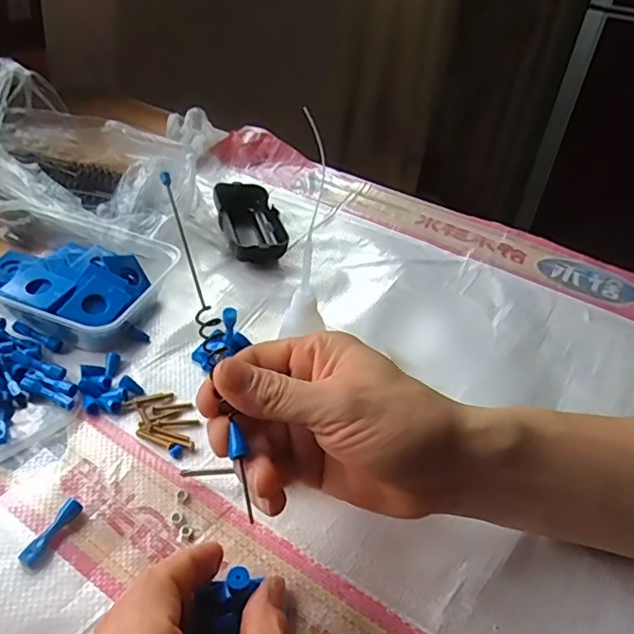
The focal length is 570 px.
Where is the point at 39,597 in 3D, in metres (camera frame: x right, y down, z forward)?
(-0.134, 0.135, 0.265)

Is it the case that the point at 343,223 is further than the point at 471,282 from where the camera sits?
Yes

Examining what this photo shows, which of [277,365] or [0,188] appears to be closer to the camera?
[277,365]

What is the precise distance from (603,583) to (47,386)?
0.339 m

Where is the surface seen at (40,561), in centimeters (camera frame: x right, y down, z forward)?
(-13.9, 12.3, 27.8)

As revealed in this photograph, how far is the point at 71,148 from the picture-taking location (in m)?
0.588

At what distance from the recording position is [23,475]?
31.7 centimetres

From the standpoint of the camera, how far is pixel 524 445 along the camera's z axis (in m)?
0.263

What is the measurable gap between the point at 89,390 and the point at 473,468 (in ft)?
0.798

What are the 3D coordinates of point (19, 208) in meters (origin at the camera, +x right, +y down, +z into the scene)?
(-0.250, -0.092, 0.469)

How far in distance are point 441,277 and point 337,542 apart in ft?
0.915

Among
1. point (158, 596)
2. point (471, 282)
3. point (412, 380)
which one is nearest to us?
point (158, 596)

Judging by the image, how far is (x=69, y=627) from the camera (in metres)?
0.256

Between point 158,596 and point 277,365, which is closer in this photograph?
point 158,596

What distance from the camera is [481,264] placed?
0.520 meters

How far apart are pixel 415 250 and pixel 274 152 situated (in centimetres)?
23.0

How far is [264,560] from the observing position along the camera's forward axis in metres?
0.290

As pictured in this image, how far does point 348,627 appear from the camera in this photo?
26.8 cm

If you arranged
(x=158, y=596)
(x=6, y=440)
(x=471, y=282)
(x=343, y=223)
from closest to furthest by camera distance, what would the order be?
(x=158, y=596)
(x=6, y=440)
(x=471, y=282)
(x=343, y=223)

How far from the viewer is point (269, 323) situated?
0.438 m

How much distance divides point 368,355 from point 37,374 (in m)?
0.227

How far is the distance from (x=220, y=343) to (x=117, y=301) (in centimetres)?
8.2

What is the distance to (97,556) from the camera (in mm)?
285
